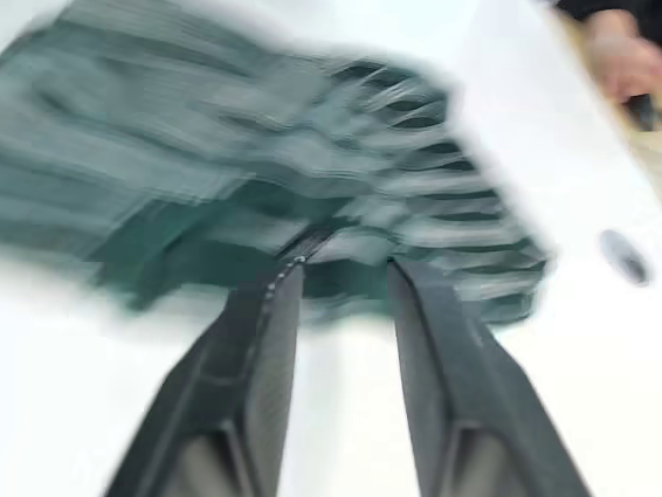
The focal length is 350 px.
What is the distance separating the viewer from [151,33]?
0.722ft

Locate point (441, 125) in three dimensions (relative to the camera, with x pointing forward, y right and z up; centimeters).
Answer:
(28.4, 8.7, 9.6)

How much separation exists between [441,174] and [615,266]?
0.162 meters

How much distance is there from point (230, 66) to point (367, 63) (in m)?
0.109

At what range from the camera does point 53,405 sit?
0.116m

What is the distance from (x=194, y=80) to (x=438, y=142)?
17.2 centimetres

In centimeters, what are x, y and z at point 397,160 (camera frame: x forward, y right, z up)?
(24.0, 4.4, 5.9)

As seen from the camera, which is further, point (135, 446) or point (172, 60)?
point (172, 60)

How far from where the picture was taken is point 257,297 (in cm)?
7.0

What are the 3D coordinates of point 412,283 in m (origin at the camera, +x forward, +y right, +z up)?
(0.073, 0.017, -0.007)

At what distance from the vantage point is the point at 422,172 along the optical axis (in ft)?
0.804

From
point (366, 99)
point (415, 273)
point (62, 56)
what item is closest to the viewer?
point (415, 273)

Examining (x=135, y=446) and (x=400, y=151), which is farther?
(x=400, y=151)

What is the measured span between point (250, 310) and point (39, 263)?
12.2 cm

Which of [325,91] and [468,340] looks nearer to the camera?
[468,340]

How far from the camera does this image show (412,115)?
0.275 m

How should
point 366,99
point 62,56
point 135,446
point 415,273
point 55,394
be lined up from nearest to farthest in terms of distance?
point 135,446
point 415,273
point 55,394
point 62,56
point 366,99

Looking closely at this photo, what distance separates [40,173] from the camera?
148 mm

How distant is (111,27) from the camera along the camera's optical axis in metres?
0.210

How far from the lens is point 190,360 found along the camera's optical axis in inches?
2.33

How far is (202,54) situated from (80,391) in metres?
0.200

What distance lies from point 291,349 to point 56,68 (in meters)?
0.199

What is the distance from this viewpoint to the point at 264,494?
6.2 cm
